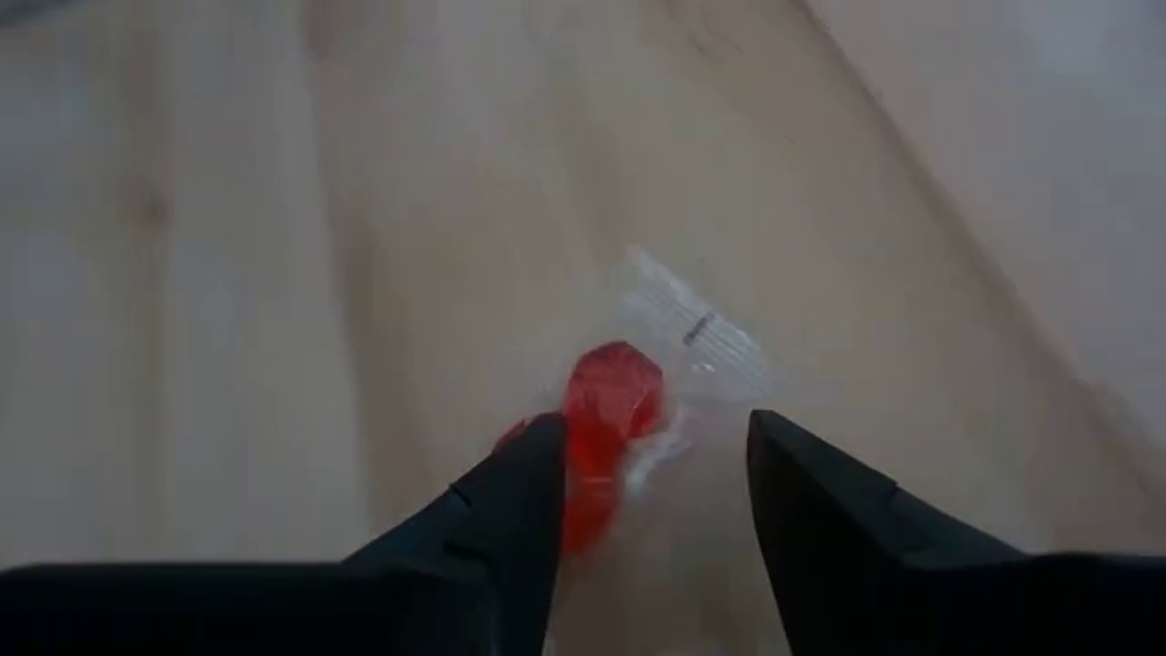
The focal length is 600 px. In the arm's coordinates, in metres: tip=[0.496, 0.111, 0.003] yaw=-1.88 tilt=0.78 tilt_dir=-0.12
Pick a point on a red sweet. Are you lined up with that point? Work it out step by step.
Red sweet: at (611, 410)
Going straight down, the gripper lands at: (648, 438)
Error right in the picture ≈ -0.007 m
Error up in the picture ≈ 0.004 m
Picture right, in the arm's axes = (cos(yaw), sin(yaw)) = (cos(-1.88), sin(-1.88)) = (-0.304, -0.953)
Picture up, in the arm's axes = (-sin(yaw), cos(yaw)) = (0.953, -0.304)
Move = error right * picture right + error up * picture up = -0.007 * (-0.304, -0.953) + 0.004 * (0.953, -0.304) = (0.006, 0.005) m
Goal = tip + move = (0.496, 0.111) + (0.006, 0.005) = (0.502, 0.116) m
Distance to move = sqrt(0.006^2 + 0.005^2) = 0.008 m
Lined up (within 0.02 m)? 0.008 < 0.02, so yes
